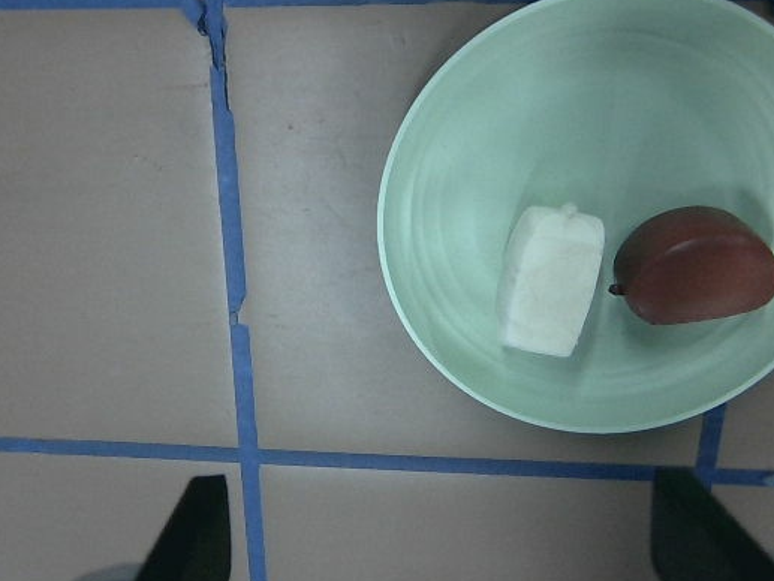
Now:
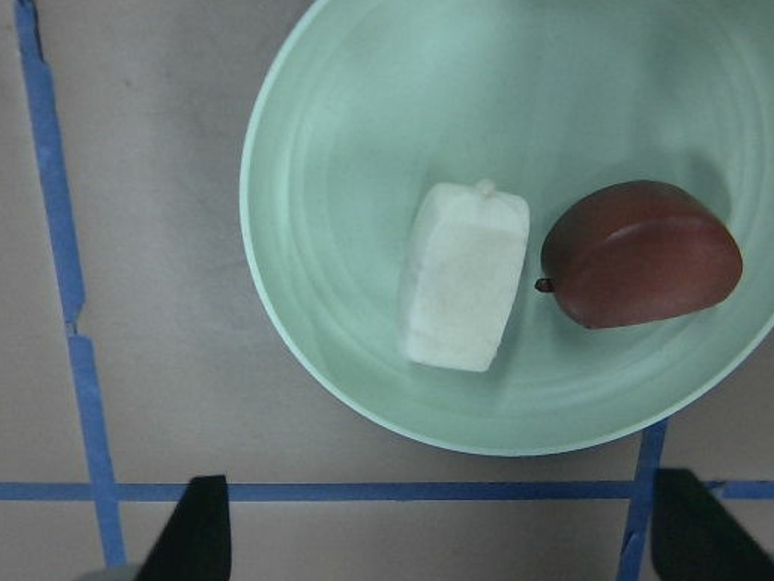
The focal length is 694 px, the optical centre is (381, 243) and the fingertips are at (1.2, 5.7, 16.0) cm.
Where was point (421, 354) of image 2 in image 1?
[517, 340]
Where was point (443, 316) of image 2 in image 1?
[535, 310]
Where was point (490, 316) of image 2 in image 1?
[573, 311]
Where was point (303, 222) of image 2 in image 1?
[421, 236]
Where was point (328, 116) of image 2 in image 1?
[444, 152]
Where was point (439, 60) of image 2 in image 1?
[532, 110]
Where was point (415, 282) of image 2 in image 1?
[513, 282]
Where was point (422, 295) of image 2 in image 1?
[519, 292]
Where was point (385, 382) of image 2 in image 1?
[484, 368]
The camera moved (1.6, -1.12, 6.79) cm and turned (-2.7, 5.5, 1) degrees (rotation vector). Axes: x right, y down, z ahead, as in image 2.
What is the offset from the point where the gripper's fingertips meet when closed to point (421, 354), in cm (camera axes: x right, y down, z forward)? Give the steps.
Same point in image 1: (517, 340)
Lens distortion: small
With the camera's turn undone = (517, 340) rotated by (2.7, -5.5, -1) degrees = (450, 304)
Shift in y = 304 − 354 = -50 px
Pixels from centre = 304 − 243 = 61 px
Depth = (focal length × move down − pixels from centre × move ahead) / shift = (694 × (-1.12) − 61 × 6.79) / (-50) = (-777.28 − 414.19) / (-50) = -1191.47 / (-50) = 23.8 cm
Right of the camera = (x − centre x) × depth / focal length = (421 − 381) × 23.8 / 694 = 1.4 cm
Down from the camera = (y − centre y) × depth / focal length = (354 − 243) × 23.8 / 694 = 3.8 cm
Offset = (right, down, depth) − fingertips = (1.4, 3.8, 23.8) − (1.2, 5.7, 16.0) = (0.2, -1.9, 7.8) cm
Between the fingers? no
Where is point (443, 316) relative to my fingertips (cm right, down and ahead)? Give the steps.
Same point in image 1: (535, 310)
Lens distortion: small
With the camera's turn undone = (535, 310) rotated by (2.7, -5.5, -1) degrees = (467, 274)
Shift in y = 274 − 316 = -42 px
Pixels from centre = 274 − 243 = 31 px
Depth = (focal length × move down − pixels from centre × move ahead) / shift = (694 × (-1.12) − 31 × 6.79) / (-42) = (-777.28 − 210.49) / (-42) = -987.77 / (-42) = 23.5 cm
Right of the camera = (x − centre x) × depth / focal length = (443 − 381) × 23.5 / 694 = 2.1 cm
Down from the camera = (y − centre y) × depth / focal length = (316 − 243) × 23.5 / 694 = 2.5 cm
Offset = (right, down, depth) − fingertips = (2.1, 2.5, 23.5) − (1.2, 5.7, 16.0) = (0.9, -3.2, 7.5) cm
Between the fingers? no
